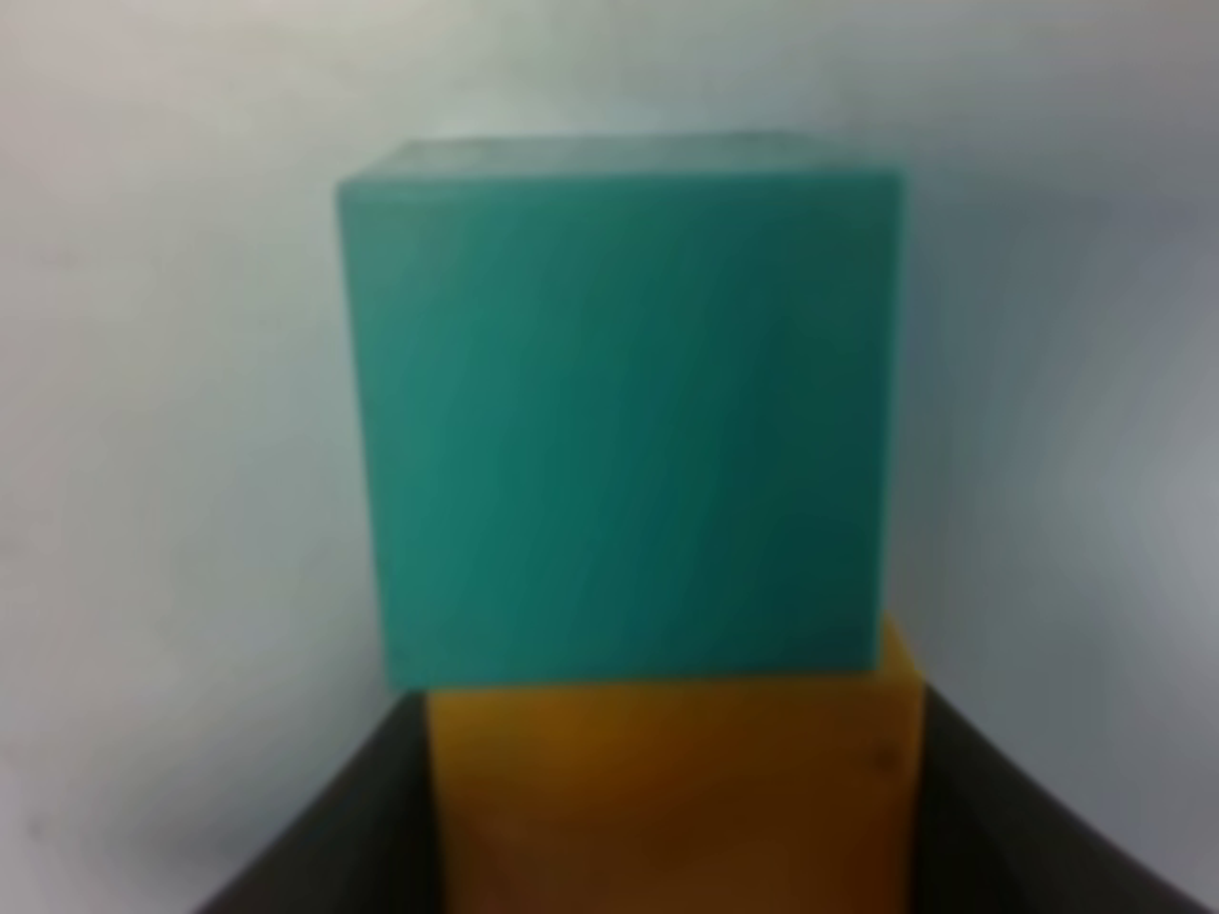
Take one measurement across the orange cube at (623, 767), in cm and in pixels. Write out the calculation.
Physical size ≈ 4.3 cm
Edge pixels: (431, 767), (919, 767)
Size in the image = 919 - 431 = 488 px
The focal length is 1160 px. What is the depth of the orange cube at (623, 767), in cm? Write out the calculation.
Depth = focal length · physical size / size in the image = 1160 · 4.3 / 488 = 10.2 cm
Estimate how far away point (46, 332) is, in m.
0.12
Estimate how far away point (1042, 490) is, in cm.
13.2
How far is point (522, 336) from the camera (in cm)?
8.6
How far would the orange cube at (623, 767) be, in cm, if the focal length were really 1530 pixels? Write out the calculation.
Depth = focal length · physical size / size in the image = 1530 · 4.3 / 488 = 13.5 cm
